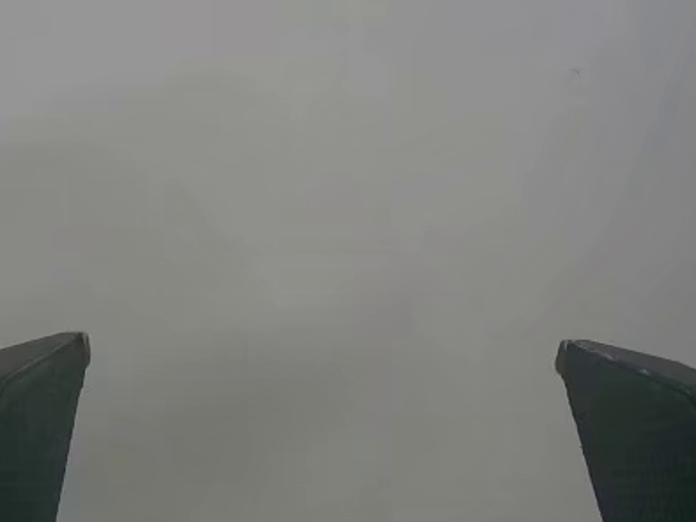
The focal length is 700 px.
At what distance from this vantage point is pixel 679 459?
0.076 meters

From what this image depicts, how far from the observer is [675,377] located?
0.262 ft

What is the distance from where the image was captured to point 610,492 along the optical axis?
87 mm

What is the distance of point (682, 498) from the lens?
0.242 ft

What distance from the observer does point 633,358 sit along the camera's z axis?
3.44 inches
